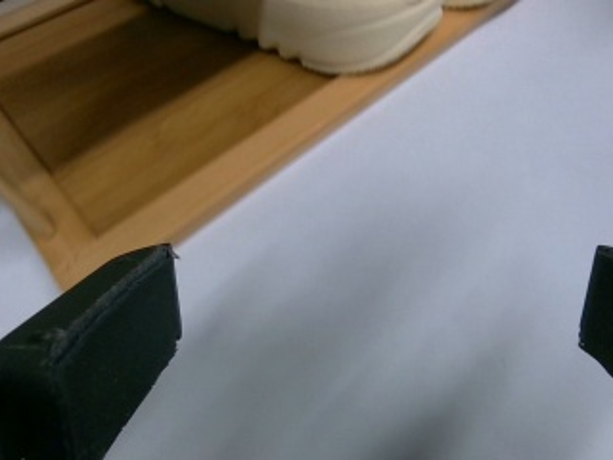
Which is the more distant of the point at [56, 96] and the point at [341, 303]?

the point at [56, 96]

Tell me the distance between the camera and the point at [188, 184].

roughly 18.9 cm

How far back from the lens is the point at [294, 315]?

roughly 16.2 cm

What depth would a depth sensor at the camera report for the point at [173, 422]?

roughly 14.8 cm

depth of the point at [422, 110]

roughly 21.1 cm

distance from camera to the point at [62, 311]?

roughly 6.5 cm

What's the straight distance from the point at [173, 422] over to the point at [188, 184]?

roughly 9.6 cm

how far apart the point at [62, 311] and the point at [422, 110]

roughly 19.0 cm

